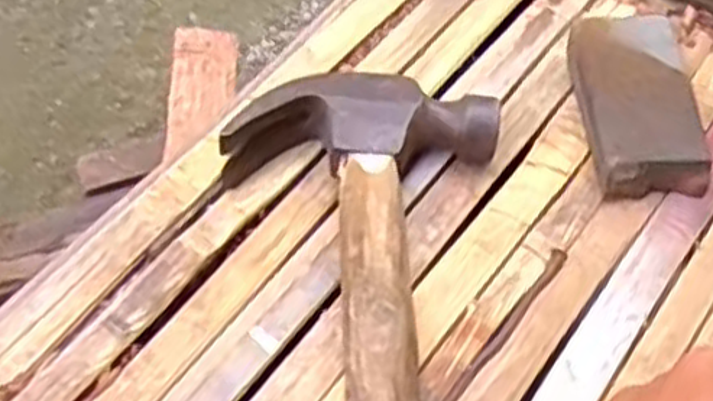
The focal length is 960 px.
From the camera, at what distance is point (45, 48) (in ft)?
3.639

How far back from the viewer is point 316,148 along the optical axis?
1.509ft

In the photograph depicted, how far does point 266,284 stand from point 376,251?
0.191 ft

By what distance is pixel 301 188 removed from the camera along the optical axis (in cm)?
45.2

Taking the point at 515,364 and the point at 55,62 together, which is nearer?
the point at 515,364

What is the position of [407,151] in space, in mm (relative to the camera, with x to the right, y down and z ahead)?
(23, -23, 438)

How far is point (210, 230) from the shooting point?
0.436 meters

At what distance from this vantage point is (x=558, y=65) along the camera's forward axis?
0.498m

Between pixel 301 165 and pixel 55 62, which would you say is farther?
pixel 55 62

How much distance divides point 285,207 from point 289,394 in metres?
0.094

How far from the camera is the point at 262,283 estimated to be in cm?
42.3

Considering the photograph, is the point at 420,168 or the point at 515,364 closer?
the point at 515,364

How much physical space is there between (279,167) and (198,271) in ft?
0.211

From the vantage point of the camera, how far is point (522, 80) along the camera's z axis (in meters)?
0.490

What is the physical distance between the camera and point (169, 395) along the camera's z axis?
392 millimetres

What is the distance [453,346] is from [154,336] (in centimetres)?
12.7

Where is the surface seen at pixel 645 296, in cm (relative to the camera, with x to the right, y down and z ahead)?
(12.5, 4.1, 41.1)

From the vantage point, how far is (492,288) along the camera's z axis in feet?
1.370

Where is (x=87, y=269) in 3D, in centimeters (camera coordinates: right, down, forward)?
(-11.8, 3.1, 42.3)

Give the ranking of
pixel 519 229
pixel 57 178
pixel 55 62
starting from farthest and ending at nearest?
pixel 55 62
pixel 57 178
pixel 519 229

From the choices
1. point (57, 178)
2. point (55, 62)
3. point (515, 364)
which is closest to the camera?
point (515, 364)

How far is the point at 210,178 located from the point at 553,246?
160 millimetres

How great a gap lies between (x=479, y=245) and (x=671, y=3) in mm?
193
